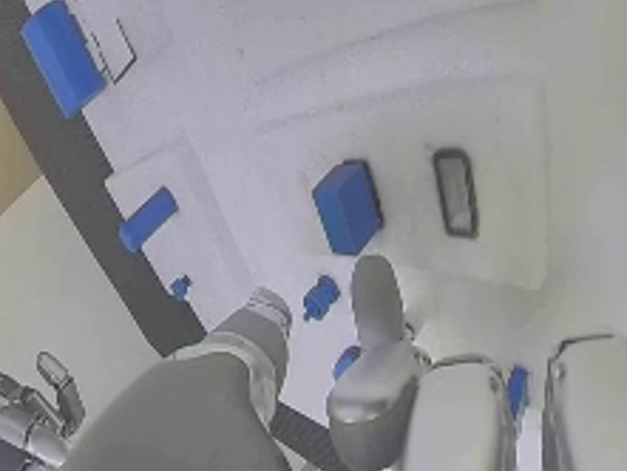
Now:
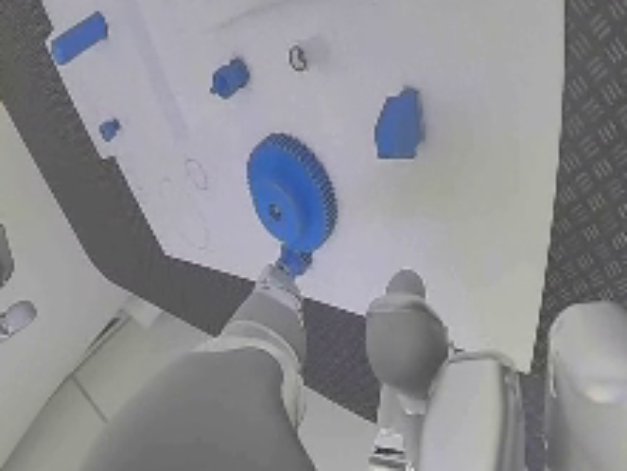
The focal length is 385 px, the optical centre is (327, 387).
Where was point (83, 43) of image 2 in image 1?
[151, 226]
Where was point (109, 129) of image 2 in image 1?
[180, 286]
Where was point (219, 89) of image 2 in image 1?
[311, 312]
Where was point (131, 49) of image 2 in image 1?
[206, 236]
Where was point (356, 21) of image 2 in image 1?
[469, 296]
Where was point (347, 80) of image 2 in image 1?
[453, 337]
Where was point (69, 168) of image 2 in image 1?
[131, 281]
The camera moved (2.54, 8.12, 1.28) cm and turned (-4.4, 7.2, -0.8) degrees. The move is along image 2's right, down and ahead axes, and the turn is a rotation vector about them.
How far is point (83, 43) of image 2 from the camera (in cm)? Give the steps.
Match in image 1: (151, 226)
Lens distortion: too large to triangulate
Estimated depth ≈ 17.5 cm
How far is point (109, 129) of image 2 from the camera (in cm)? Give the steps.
Match in image 1: (180, 286)
Lens distortion: too large to triangulate
Estimated depth ≈ 25.3 cm
